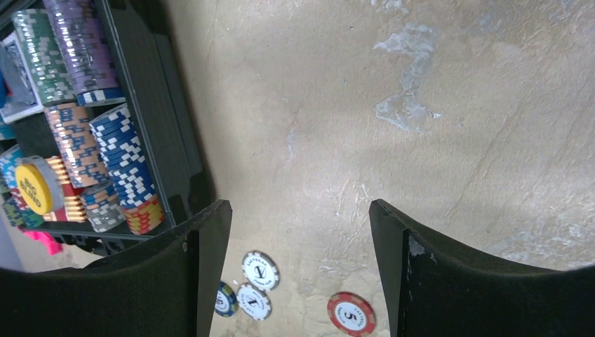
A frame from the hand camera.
What is the distance that the fingertips are from the yellow round dealer button?
=> Approximately 280 mm
